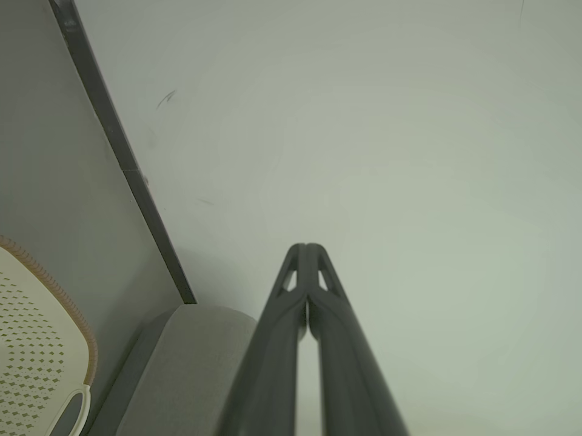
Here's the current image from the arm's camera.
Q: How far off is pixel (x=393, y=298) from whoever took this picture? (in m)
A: 0.551
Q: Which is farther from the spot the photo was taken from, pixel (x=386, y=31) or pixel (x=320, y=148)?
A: pixel (x=320, y=148)
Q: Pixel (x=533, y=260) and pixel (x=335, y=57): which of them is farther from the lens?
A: pixel (x=533, y=260)
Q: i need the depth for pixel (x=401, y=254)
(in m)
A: 0.499
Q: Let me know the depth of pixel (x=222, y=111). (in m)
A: 0.456
